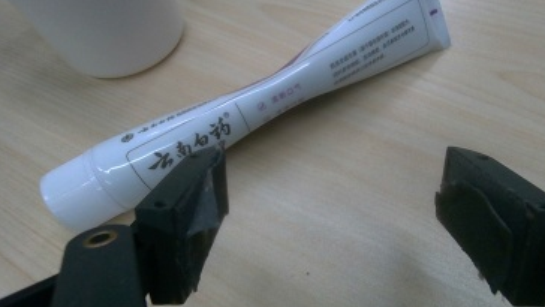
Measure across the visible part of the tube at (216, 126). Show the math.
True size ≈ 19.4 cm
Endpoints: (56, 216), (438, 3)
Apparent size = √((438 - 56)² + (216 - 3)²) = 437 px
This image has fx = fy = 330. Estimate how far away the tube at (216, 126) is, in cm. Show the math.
Depth = focal length · true size / apparent size = 330 · 19.4 / 437 = 14.6 cm
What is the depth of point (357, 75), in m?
0.151
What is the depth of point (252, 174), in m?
0.145
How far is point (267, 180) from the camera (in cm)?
14.3
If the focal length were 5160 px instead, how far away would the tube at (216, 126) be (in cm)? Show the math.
Depth = focal length · true size / apparent size = 5160 · 19.4 / 437 = 229.1 cm
